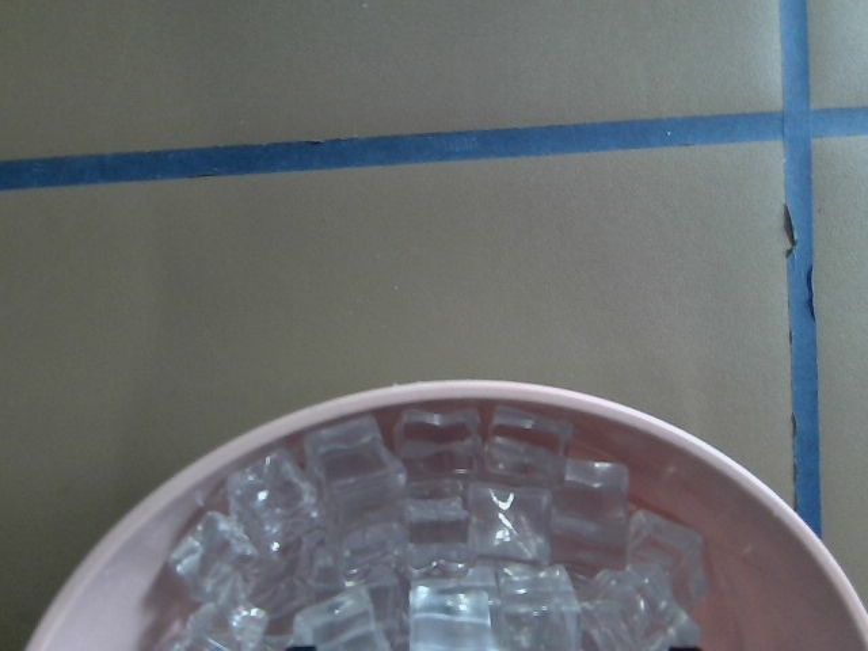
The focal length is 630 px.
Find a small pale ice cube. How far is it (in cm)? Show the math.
Location: (438, 444)
Edges: (395, 443), (480, 443)
Size in the image = 480 - 395 = 85 px
True size ≈ 2.4 cm
Depth = focal length · true size / size in the image = 630 · 2.4 / 85 = 17.8 cm
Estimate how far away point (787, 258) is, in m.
0.23
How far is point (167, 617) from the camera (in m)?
0.17
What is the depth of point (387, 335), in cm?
22.4
